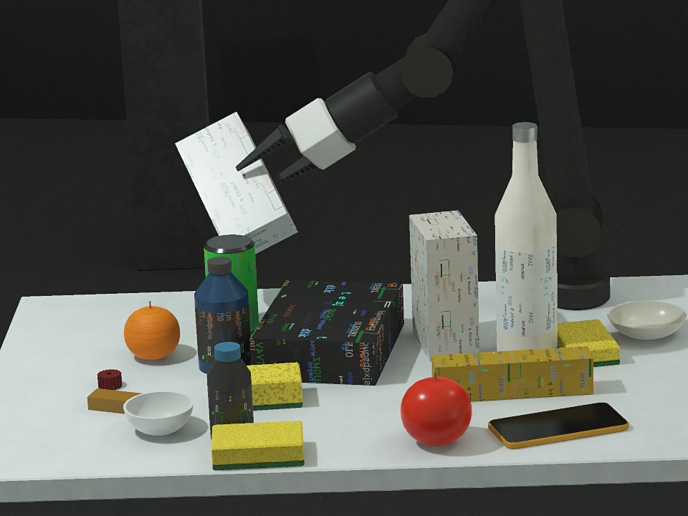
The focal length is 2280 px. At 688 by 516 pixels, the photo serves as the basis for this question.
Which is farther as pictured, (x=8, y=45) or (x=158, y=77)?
(x=8, y=45)

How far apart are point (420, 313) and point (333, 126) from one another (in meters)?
0.283

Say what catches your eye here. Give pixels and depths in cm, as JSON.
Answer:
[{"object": "box", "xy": [234, 190], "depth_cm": 302.1}, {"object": "bowl", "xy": [646, 319], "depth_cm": 295.5}]

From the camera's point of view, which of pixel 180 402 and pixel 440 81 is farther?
pixel 440 81

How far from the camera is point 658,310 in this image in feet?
9.699

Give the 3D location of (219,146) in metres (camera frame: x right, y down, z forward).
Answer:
(-0.167, -0.149, 3.051)

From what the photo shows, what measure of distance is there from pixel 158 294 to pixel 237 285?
327 millimetres

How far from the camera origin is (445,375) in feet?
8.940

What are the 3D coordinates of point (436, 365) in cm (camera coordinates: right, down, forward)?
(11.1, 12.8, 272.7)

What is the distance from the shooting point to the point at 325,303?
2.911 meters

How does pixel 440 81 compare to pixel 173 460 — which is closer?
pixel 173 460

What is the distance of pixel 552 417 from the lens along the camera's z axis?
2666 millimetres

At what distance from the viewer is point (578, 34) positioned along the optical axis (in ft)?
19.698

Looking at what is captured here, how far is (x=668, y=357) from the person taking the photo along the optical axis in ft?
9.345

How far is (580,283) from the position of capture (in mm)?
3009

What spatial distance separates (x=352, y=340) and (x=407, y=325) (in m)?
0.214

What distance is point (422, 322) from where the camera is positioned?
2.886m

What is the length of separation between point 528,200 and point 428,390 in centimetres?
31.6
